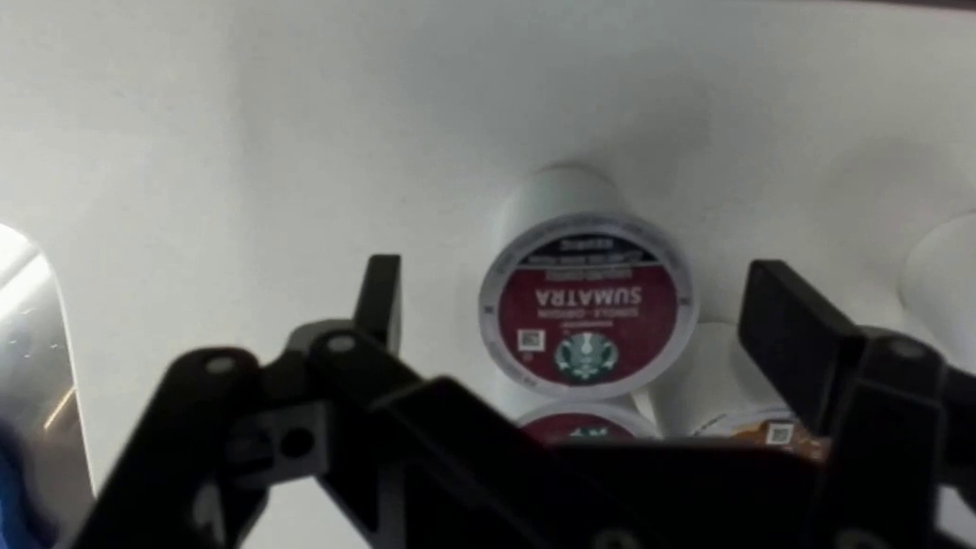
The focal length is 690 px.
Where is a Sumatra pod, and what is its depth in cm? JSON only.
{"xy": [588, 313], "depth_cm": 15.7}
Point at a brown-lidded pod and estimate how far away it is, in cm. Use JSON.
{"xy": [716, 369], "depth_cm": 19.0}
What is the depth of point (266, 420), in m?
0.110
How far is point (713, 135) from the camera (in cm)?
18.7
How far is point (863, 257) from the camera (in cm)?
20.3
